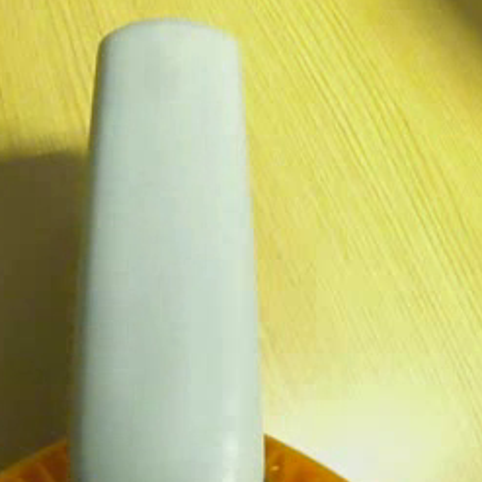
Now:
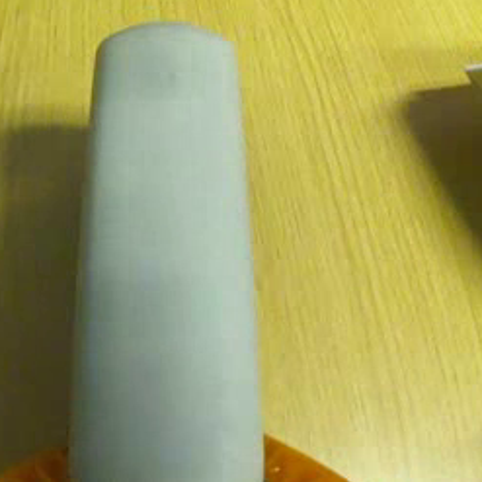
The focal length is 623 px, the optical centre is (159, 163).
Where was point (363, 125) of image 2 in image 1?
hidden
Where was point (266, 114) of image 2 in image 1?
[27, 71]
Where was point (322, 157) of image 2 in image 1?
[80, 103]
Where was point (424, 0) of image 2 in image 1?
out of view
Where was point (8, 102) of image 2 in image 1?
out of view
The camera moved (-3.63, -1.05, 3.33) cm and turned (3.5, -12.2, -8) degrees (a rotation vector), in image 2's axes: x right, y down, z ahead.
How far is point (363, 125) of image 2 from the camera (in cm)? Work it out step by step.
Same point in image 1: hidden, so can't triangulate
Estimated depth ≈ 24.2 cm
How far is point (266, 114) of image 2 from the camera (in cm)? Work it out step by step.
Same point in image 1: (27, 71)
Lens distortion: too large to triangulate
Estimated depth ≈ 24.2 cm
